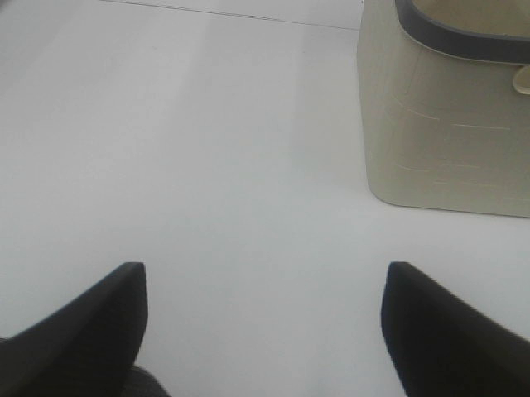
Teleop check — nudging the hand 42 cm forward, would it still be short of the beige basket near (x=439, y=141)?
no
which way to nudge the arm for the beige basket near (x=439, y=141), left or right
right
